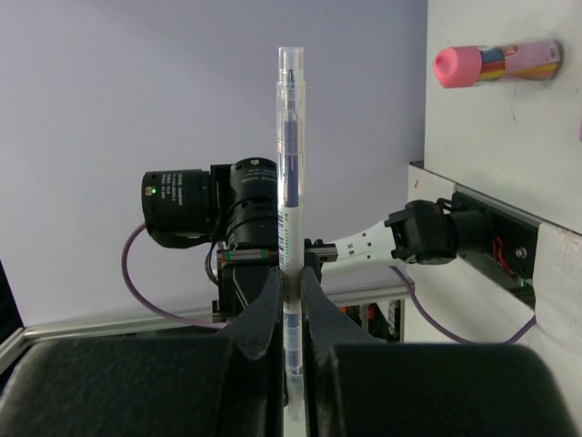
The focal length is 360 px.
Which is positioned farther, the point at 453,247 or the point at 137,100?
the point at 137,100

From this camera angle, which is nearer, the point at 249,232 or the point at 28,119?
the point at 249,232

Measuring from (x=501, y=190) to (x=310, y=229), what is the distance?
0.406 m

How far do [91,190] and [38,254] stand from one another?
19.0 cm

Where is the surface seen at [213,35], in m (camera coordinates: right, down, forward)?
(-0.159, -0.353, 0.663)

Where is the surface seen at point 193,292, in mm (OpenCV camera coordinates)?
(-242, 158, 823)

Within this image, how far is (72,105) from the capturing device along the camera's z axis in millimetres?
674

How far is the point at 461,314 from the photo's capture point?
64.9 cm

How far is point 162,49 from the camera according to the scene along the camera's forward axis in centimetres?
66.1

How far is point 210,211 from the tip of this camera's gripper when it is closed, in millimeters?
164

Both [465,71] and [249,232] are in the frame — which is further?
[465,71]

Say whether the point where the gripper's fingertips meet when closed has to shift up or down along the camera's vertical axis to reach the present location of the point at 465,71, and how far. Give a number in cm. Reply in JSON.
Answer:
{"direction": "up", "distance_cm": 17.6}

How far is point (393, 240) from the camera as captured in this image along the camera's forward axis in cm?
50.4

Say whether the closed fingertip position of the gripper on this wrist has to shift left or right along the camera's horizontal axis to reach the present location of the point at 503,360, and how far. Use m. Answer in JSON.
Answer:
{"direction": "right", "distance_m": 0.020}

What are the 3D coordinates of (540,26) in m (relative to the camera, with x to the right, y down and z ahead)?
(0.275, -0.224, 0.402)

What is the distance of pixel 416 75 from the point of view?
28.50 inches

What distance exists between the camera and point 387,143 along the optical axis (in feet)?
2.509

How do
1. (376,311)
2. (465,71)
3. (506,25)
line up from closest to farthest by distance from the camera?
(465,71) < (506,25) < (376,311)

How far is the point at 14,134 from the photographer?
679mm

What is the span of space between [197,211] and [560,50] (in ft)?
1.350

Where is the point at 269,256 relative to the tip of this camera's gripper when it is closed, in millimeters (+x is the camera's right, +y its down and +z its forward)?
(-16, 2, 70)

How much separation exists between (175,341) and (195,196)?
268mm

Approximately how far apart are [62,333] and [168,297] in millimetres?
249

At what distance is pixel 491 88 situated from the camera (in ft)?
1.633

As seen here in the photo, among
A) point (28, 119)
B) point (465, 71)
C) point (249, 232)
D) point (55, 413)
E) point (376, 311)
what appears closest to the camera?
point (55, 413)

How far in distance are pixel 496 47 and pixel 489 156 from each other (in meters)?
0.185

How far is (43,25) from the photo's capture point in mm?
629
